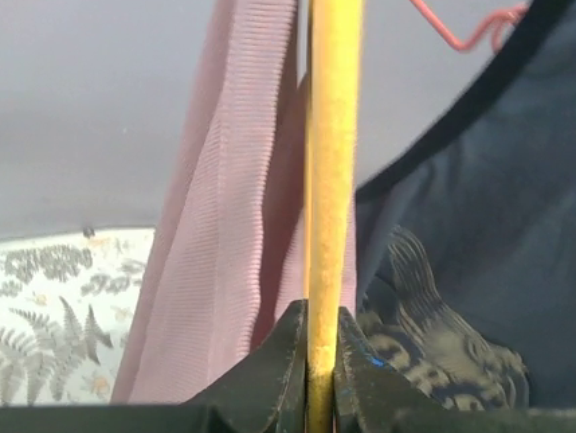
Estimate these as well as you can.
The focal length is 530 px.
How far away from the viewer does the yellow bar @ (333, 128) sit?
Roughly 3.4 inches.
which of the point at (203, 311) and the point at (473, 96) does the camera see from farther away
The point at (473, 96).
which of the point at (532, 370) and the point at (8, 106) does the camera see from farther away
The point at (8, 106).
